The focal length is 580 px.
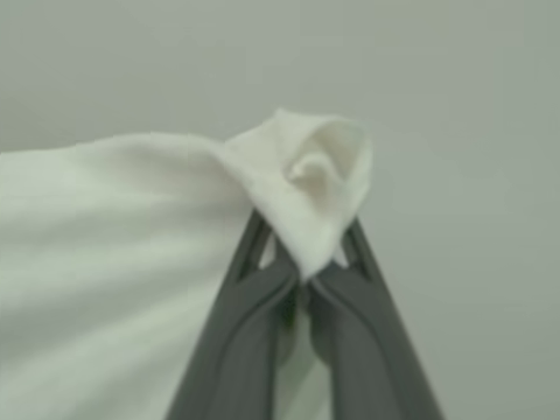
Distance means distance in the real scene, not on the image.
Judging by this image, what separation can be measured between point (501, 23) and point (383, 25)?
0.290 feet

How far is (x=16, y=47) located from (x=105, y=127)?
0.095 meters

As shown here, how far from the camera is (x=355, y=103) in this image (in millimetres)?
444

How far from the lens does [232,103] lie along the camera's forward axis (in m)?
0.450

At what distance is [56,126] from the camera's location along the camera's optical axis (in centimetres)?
46.7

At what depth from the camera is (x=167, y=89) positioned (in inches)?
17.81

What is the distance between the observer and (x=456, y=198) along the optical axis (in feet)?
1.515

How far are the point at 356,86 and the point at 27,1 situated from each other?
26.9 cm

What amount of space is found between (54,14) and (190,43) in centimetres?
11.1

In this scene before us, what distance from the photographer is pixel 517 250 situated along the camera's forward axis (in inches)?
18.59

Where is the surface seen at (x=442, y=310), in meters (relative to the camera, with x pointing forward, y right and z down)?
(0.494, 0.140, 0.086)

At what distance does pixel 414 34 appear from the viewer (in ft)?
1.392

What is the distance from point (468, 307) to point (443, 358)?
53 millimetres

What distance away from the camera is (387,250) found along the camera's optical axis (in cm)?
47.9

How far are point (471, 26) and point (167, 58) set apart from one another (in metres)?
0.238

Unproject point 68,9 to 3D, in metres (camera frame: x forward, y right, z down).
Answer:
(0.440, -0.167, -0.158)

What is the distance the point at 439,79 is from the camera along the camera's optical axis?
1.423 feet

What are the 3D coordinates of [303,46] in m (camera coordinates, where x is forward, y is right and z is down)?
(0.434, 0.018, -0.128)
